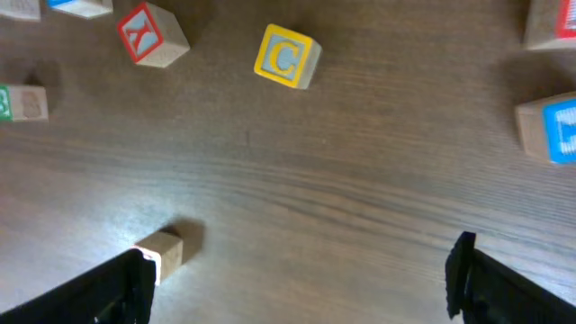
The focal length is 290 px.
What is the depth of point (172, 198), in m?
0.26
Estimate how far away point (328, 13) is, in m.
0.19
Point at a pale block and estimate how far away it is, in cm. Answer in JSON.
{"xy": [160, 247], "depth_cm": 25.0}
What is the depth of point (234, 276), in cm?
25.8
